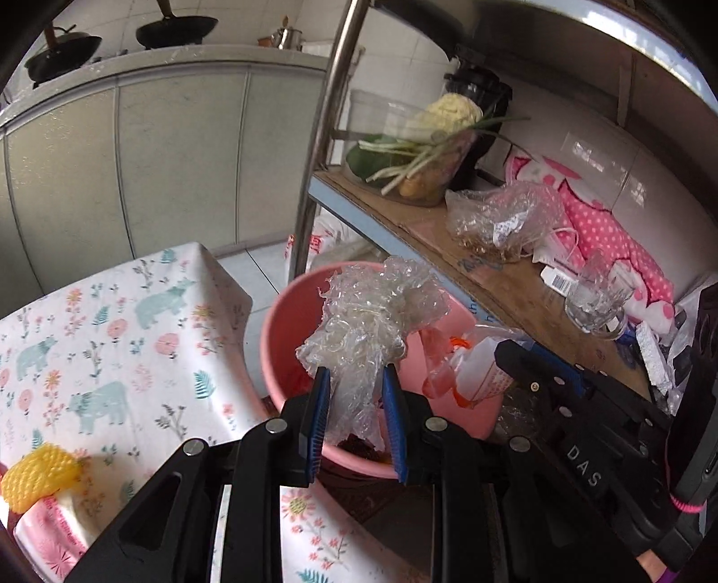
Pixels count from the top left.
The point at <579, 252> appears at a camera distance of 36.9 cm.
Relative to the camera, the point at <527, 162> sits at a depth of 43.8 cm.
From the lens, the point at <127, 277> is about 21.0 cm away.
